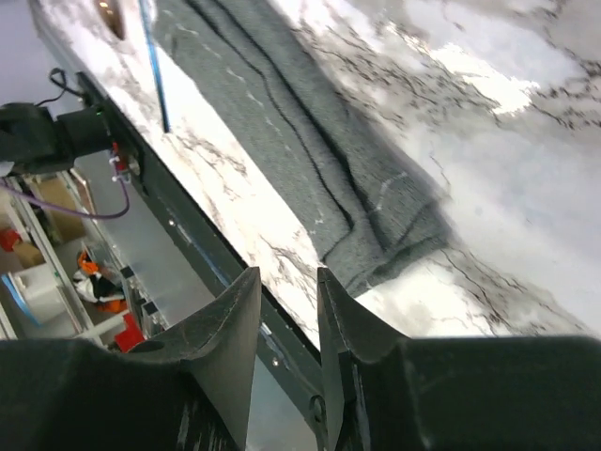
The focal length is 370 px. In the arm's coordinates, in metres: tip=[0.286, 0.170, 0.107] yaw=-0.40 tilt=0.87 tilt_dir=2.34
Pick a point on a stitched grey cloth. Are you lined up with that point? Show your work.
Stitched grey cloth: pixel (370, 221)
Spot straight below the gripper: (391, 215)
Offset right in the picture ~ -0.011 m
Offset up in the picture ~ -0.008 m
Picture right, in the arm's axes = (cos(yaw), sin(yaw)) = (cos(-0.40), sin(-0.40)) = (0.921, -0.389)
Picture up, in the arm's axes = (-sin(yaw), cos(yaw)) = (0.389, 0.921)
Move = offset right * picture right + offset up * picture up = -0.011 * (0.921, -0.389) + (-0.008) * (0.389, 0.921) = (-0.013, -0.003) m
Target = tip + move = (0.286, 0.170) + (-0.013, -0.003) = (0.273, 0.167) m
Length of the move = sqrt((-0.013)**2 + (-0.003)**2) = 0.013 m
Lined up (within 0.02 m)? 0.013 < 0.02, so yes
